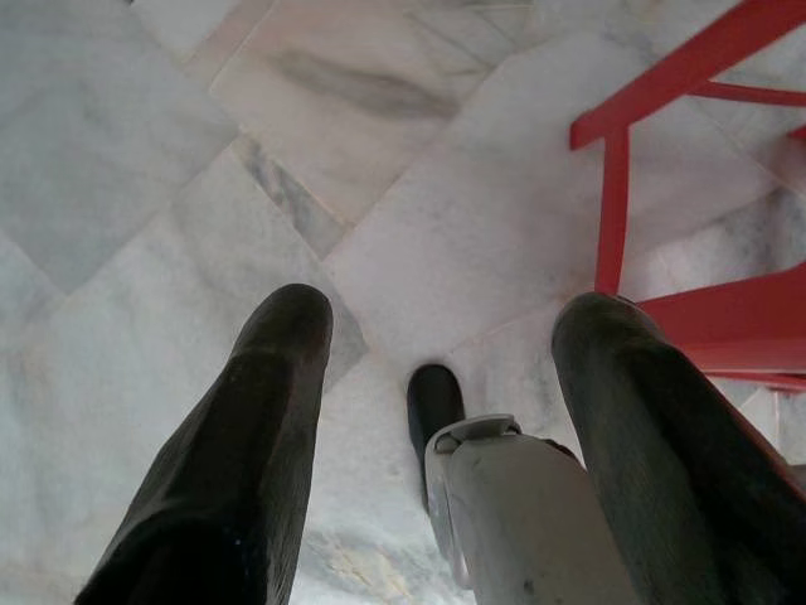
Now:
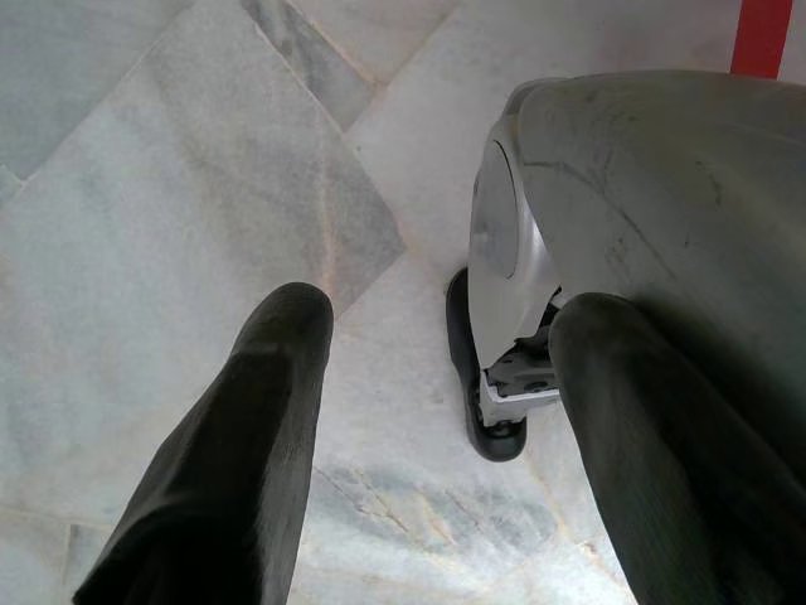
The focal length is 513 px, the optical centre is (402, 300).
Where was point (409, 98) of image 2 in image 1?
[371, 236]
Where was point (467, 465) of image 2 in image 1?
[419, 527]
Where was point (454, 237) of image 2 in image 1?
[406, 341]
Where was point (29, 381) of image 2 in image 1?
[57, 459]
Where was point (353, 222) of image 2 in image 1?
hidden
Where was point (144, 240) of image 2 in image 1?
[161, 343]
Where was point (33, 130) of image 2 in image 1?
[79, 258]
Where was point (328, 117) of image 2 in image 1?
[309, 250]
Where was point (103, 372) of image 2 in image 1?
[120, 451]
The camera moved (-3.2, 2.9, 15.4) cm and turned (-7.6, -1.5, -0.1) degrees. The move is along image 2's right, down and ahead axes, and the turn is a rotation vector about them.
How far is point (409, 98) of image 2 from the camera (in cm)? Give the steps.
In image 1: (371, 236)
Lens distortion: small
With the camera's turn undone = (371, 236) rotated by (7.6, 1.5, 0.1) degrees = (384, 165)
Parallax in y = 165 - 98 = 67 px
Pixels from centre = 165 - 300 = -135 px
Depth = (focal length * move down - pixels from centre * move ahead) / parallax = (513 * 2.9 - (-135) * 15.4) / 67 = (1487.7 - (-2079)) / 67 = 3566.7 / 67 = 53.2 cm
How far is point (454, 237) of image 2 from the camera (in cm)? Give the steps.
In image 1: (406, 341)
Lens distortion: small
With the camera's turn undone = (406, 341) rotated by (7.6, 1.5, 0.1) degrees = (419, 273)
Parallax in y = 273 - 237 = 36 px
Pixels from centre = 273 - 300 = -27 px
Depth = (focal length * move down - pixels from centre * move ahead) / parallax = (513 * 2.9 - (-27) * 15.4) / 36 = (1487.7 - (-415.8)) / 36 = 1903.5 / 36 = 52.9 cm
